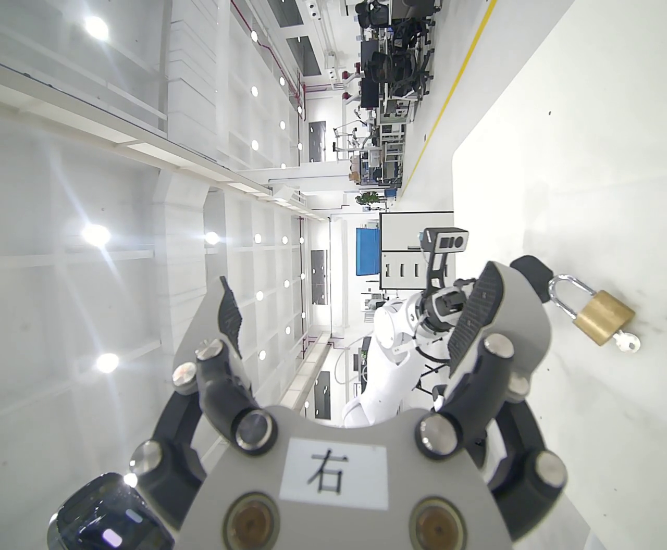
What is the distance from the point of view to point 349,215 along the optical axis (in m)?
6.30

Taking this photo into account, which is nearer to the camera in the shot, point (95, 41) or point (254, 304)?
point (95, 41)

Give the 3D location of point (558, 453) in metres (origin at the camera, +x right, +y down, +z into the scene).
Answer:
(0.299, 0.261, 0.316)

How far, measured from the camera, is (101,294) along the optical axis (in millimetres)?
2875

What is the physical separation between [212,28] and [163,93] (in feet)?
5.42

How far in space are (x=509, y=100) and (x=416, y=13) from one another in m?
3.74

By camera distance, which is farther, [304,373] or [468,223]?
[304,373]

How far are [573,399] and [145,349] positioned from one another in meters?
4.41

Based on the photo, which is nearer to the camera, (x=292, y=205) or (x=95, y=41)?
(x=95, y=41)

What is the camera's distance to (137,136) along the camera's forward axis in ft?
9.52

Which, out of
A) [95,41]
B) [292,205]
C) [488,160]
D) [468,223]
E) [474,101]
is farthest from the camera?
[292,205]

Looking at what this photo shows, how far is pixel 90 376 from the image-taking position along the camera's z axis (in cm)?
273.7

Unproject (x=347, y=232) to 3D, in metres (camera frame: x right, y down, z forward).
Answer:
(0.240, -0.778, 6.319)

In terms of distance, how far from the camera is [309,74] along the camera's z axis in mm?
6315

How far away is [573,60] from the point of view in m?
0.26

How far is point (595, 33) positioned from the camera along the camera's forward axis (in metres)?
0.22

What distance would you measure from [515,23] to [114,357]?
5.09m

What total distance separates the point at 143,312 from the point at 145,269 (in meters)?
0.60

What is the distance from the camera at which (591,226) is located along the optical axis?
0.852 feet

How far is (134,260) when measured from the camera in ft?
10.67

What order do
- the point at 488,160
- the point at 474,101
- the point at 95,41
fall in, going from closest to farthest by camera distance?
the point at 488,160 → the point at 474,101 → the point at 95,41

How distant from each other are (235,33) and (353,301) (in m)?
6.25

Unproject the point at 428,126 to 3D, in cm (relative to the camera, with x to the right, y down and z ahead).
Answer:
(135.7, -207.8, 374.9)
